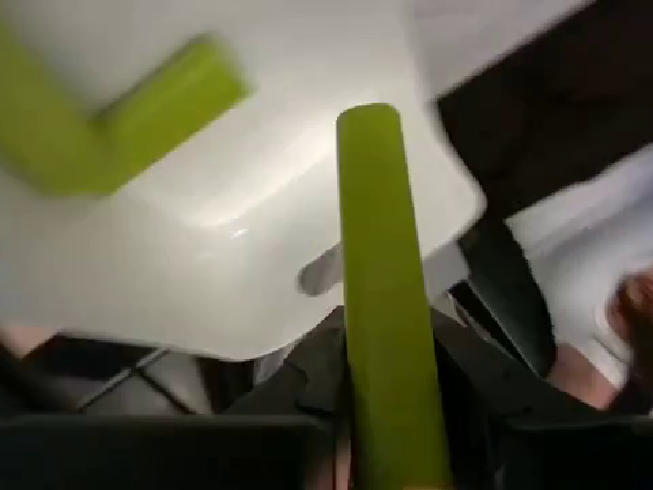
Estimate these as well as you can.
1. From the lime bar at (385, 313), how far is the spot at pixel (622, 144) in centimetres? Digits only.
77.9
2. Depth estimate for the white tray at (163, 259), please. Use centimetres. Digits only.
21.0
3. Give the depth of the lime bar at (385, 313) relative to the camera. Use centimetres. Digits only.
7.8
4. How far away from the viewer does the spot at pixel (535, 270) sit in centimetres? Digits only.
77.9
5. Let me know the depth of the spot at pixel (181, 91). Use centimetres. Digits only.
16.0
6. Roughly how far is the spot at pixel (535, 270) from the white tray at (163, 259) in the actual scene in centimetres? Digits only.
72.6
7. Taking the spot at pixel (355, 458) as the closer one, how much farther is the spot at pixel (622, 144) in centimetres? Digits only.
61.6
